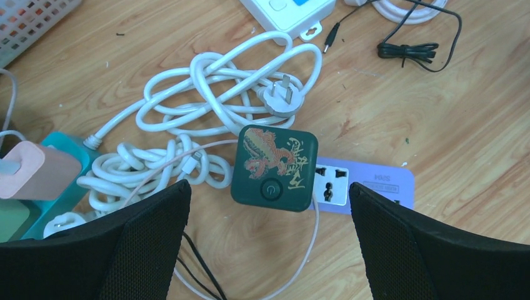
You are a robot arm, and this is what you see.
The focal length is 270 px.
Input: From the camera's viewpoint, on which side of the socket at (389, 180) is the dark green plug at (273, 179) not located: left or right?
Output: right
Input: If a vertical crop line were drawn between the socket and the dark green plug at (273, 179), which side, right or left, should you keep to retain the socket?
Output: right
